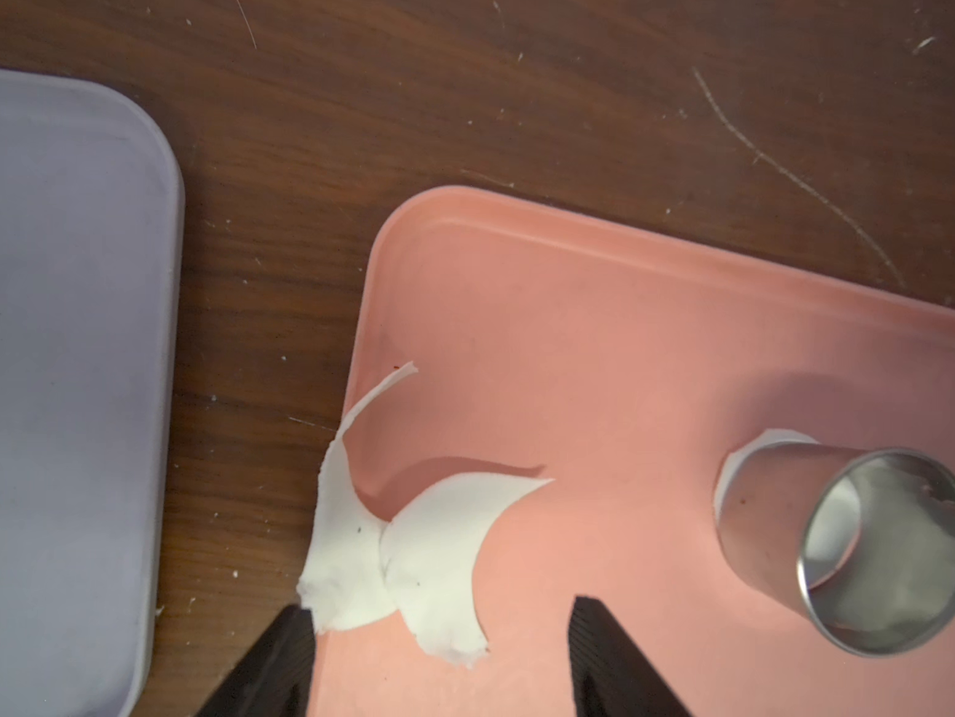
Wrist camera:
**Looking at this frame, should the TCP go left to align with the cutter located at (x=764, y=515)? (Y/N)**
N

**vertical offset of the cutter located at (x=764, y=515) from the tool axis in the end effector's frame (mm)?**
down by 33 millimetres

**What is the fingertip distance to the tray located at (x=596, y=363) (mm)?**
around 123 millimetres

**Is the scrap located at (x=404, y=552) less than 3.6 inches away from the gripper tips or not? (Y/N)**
Y

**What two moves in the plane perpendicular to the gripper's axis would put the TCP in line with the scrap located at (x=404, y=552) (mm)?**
left by 6 millimetres and down by 38 millimetres

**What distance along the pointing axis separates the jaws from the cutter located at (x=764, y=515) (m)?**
around 0.059 metres

